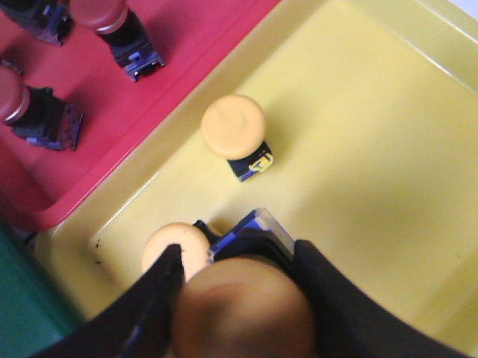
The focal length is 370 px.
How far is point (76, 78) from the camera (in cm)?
31.8
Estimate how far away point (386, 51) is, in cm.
28.0
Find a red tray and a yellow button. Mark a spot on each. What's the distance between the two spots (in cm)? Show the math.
Red tray: pixel (45, 183), depth: about 30.1 cm
Yellow button: pixel (233, 124), depth: about 21.0 cm
Gap across the image: about 15.7 cm
Depth gap = 30.1 - 21.0 = 9.1 cm
Straight-line distance = sqrt(gap across the image^2 + depth gap^2) = sqrt(15.7^2 + 9.1^2) = 18.1 cm
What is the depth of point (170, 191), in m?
0.284
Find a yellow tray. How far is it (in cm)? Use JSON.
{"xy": [364, 85], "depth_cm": 27.7}
